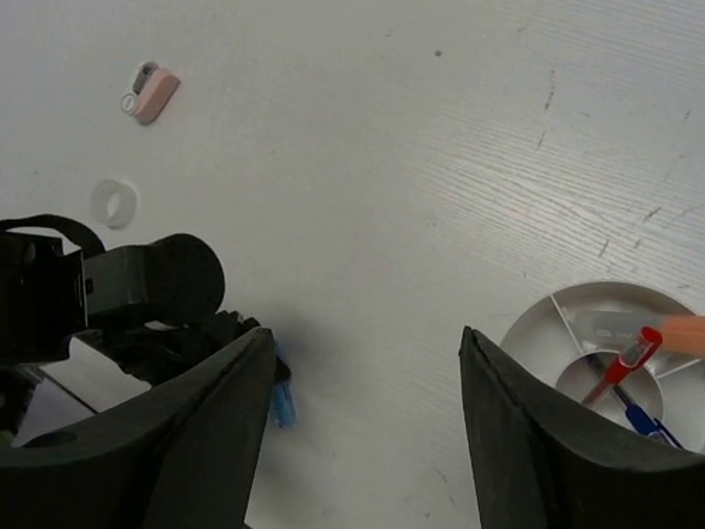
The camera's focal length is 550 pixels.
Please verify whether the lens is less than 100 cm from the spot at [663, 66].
Yes.
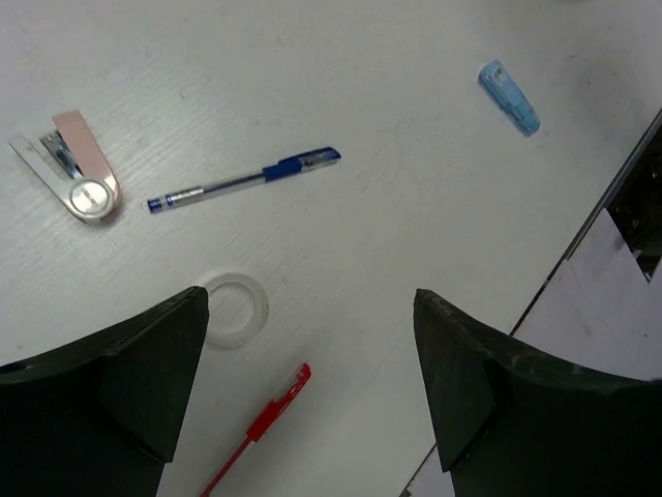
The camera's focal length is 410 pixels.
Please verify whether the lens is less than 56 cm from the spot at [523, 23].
Yes.
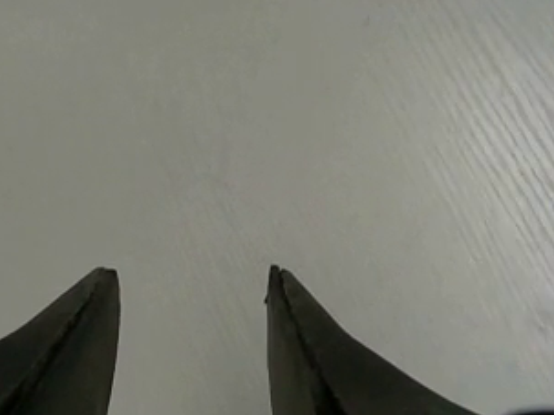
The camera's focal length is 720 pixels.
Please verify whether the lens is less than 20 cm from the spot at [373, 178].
No.
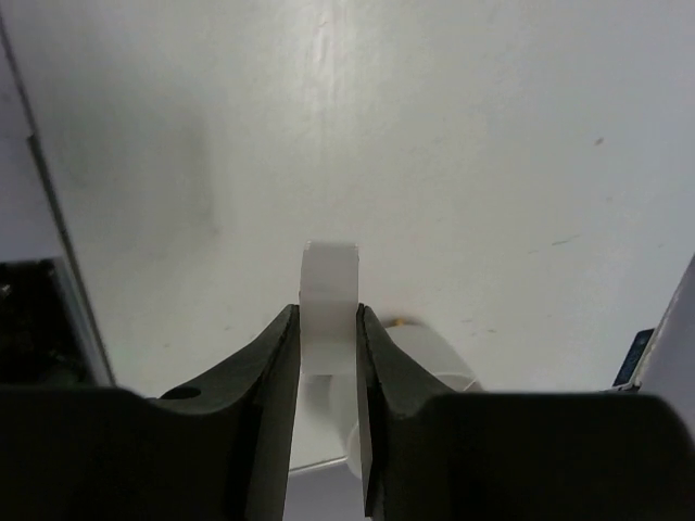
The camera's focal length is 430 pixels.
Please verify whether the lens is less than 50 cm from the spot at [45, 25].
Yes.
